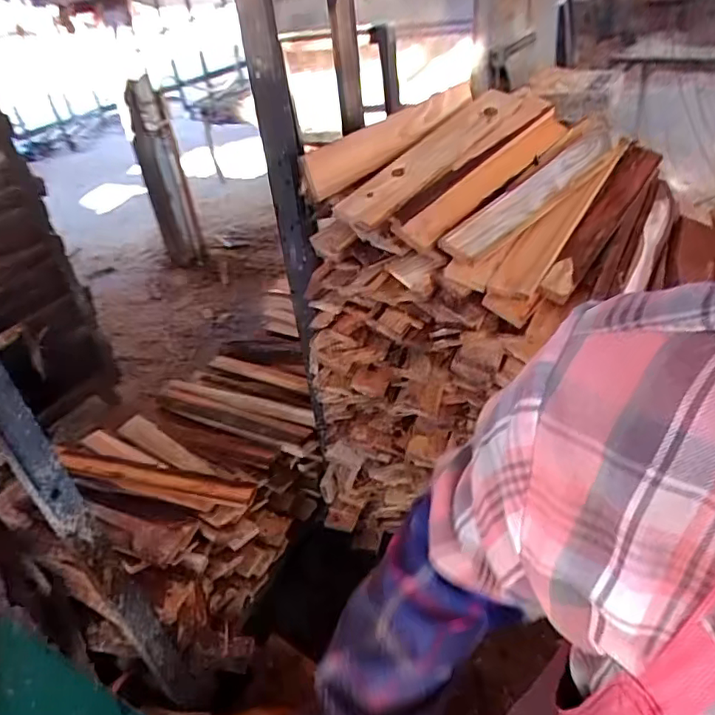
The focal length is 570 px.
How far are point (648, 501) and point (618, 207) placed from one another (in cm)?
100.8

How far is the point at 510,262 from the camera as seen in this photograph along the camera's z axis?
3.056ft

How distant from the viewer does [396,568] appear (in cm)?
43.7

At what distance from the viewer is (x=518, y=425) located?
24.9 cm

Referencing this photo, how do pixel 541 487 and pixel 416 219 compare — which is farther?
pixel 416 219

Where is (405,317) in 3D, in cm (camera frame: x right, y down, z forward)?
(9.1, -7.7, 107.6)

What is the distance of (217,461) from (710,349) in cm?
140.7

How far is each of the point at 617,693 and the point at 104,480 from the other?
1351 mm

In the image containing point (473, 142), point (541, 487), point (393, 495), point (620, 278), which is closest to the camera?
point (541, 487)

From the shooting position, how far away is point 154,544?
1209 millimetres

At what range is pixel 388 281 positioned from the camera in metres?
1.026

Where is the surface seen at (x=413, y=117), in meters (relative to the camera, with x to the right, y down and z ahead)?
(0.105, -0.451, 1.065)

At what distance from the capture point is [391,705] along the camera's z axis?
44.0cm

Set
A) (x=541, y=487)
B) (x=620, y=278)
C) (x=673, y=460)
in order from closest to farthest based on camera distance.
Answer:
(x=673, y=460)
(x=541, y=487)
(x=620, y=278)

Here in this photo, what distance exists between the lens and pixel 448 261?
947 mm

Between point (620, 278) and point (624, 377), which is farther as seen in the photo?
point (620, 278)

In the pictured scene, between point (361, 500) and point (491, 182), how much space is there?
833 millimetres

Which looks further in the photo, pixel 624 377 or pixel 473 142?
pixel 473 142

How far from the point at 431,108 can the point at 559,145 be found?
27.1 centimetres

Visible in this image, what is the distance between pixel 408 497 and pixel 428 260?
60.9 cm

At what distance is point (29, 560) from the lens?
1358mm

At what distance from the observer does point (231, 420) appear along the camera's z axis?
5.335 ft

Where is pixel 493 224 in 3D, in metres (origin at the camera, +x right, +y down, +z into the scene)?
(0.232, -0.225, 0.963)
